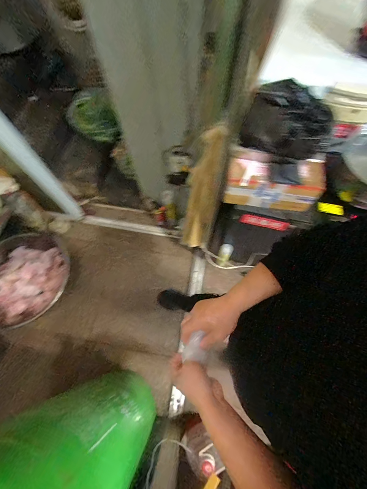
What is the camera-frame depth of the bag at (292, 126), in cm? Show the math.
Opposite edges: (251, 103), (328, 140)
Real size across the line of sight ≈ 28.5 cm
Size in the image = √((328 − 251)² + (140 − 103)²) = 85 px
Focal length ≈ 220 px
Distance from the camera = focal length × real size ÷ size in the image = 220 × 28.5 ÷ 85 = 73.8 cm
